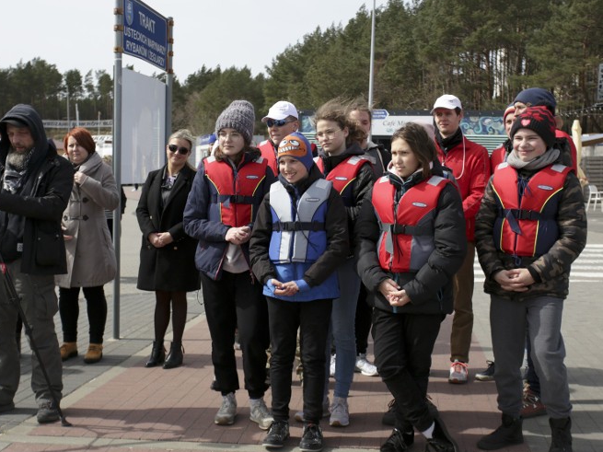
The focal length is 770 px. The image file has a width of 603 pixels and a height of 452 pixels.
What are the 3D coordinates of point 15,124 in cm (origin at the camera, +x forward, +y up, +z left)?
(482, 64, 180)

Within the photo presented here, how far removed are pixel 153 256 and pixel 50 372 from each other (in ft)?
5.46

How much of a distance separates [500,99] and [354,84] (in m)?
13.4

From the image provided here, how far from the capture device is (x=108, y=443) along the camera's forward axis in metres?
4.50

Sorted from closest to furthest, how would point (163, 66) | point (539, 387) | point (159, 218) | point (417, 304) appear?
1. point (417, 304)
2. point (539, 387)
3. point (159, 218)
4. point (163, 66)

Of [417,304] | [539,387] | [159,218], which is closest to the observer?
[417,304]

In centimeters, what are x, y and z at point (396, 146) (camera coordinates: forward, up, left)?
(430, 44, -52)

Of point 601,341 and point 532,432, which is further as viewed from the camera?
point 601,341

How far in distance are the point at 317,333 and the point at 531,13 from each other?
161 ft

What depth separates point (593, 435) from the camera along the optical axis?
4.69 meters

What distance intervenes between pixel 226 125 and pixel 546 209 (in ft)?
6.42

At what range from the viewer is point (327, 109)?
5.01 m

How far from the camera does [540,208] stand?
4.31 m

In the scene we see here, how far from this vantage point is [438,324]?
4.36 m

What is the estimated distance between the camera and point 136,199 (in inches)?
1516

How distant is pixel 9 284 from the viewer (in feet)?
15.4

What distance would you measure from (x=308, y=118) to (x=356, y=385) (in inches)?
993

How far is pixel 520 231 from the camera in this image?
435cm

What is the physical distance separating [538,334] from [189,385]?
8.81 feet

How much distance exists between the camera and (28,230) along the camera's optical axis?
4.83 m

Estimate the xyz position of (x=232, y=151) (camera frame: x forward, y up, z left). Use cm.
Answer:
(480, 46, 43)

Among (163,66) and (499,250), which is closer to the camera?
(499,250)

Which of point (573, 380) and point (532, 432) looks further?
point (573, 380)
